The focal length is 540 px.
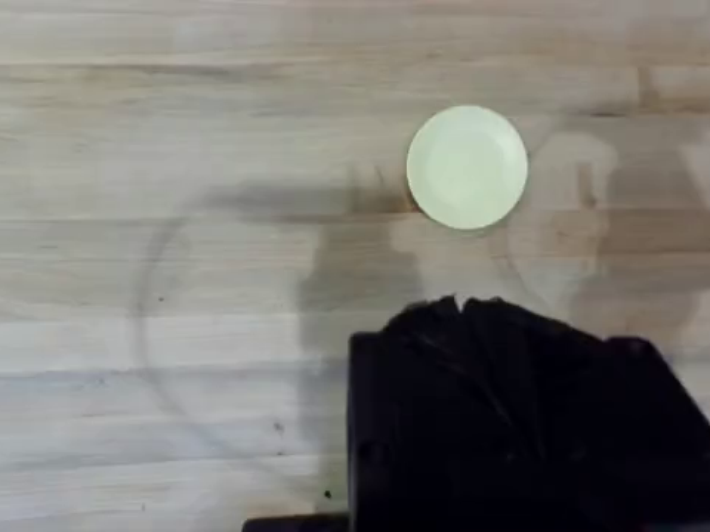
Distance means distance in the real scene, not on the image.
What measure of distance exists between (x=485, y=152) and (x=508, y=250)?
0.313 ft

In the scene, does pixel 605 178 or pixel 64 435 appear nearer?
pixel 64 435

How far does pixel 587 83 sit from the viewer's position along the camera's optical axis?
525mm

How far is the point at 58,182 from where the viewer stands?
475 mm

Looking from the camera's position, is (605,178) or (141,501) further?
(605,178)

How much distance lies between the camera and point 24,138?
47.0 centimetres

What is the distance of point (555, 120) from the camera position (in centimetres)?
52.3

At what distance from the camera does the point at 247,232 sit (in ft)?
1.626

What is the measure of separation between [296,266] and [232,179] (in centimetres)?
9.9

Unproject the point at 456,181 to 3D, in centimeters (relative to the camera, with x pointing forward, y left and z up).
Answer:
(51.1, -9.5, 8.0)

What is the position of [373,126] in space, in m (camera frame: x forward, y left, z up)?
(0.504, -0.017, 0.130)

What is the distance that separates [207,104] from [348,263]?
0.194m

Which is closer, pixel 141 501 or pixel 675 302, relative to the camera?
pixel 141 501

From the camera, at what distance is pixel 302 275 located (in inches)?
19.80

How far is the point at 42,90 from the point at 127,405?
29.3 centimetres

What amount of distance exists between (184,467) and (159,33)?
399 mm

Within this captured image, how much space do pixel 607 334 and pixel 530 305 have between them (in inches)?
3.26

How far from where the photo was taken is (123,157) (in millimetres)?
480

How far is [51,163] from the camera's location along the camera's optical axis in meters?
0.474

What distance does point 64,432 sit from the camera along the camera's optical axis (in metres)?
0.485

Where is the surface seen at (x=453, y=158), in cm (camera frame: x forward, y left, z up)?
(51.1, -9.2, 10.1)
